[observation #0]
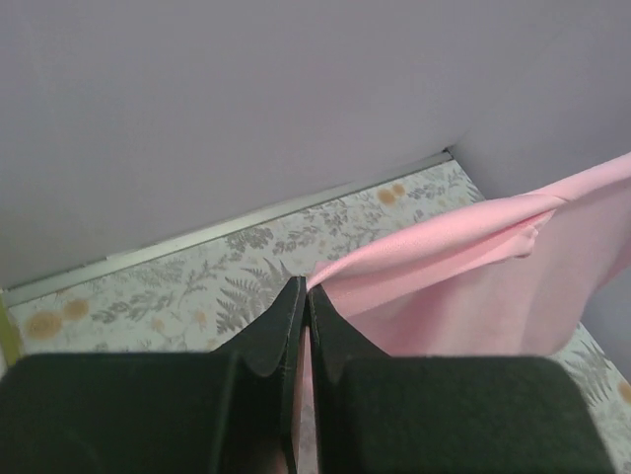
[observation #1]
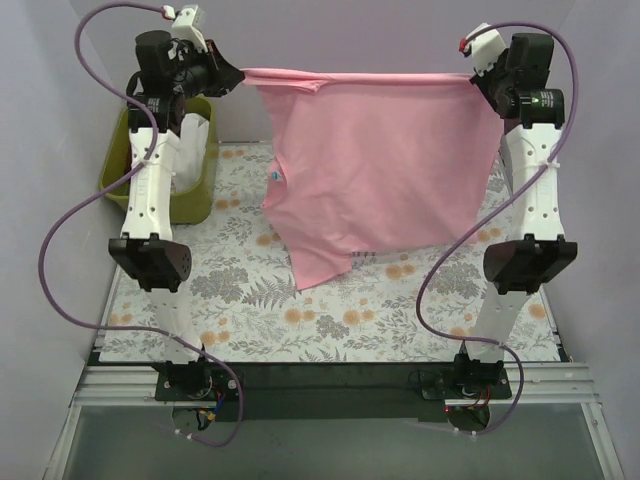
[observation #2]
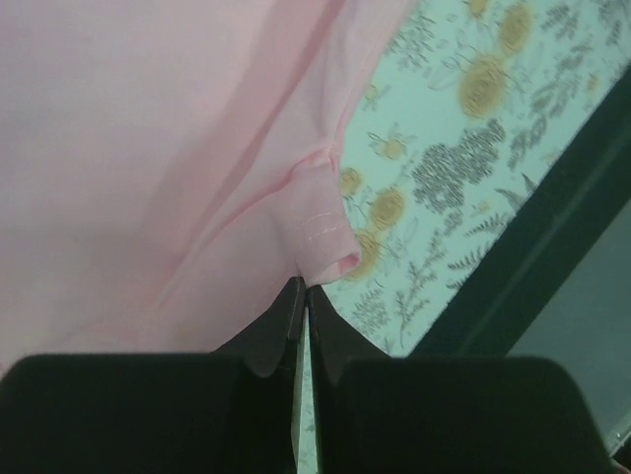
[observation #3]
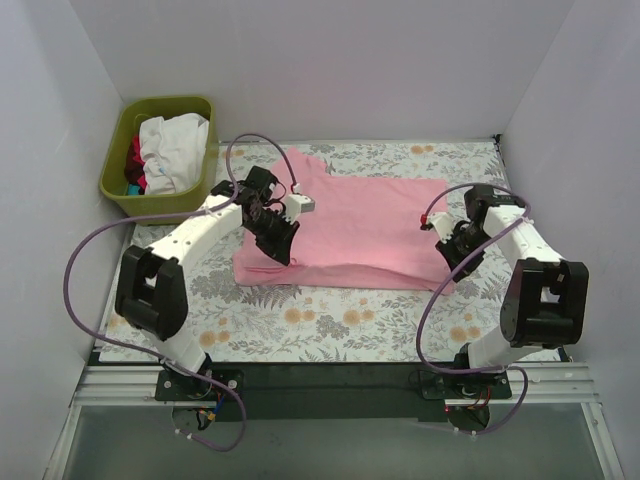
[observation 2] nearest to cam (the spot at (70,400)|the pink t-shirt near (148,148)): spot at (70,400)
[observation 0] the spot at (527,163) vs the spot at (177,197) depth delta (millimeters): 291
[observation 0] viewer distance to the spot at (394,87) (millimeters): 578
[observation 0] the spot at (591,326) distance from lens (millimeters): 800
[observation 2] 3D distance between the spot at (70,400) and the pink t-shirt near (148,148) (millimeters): 196
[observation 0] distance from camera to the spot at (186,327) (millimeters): 544
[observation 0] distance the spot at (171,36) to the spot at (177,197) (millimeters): 242
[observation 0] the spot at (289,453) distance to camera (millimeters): 71
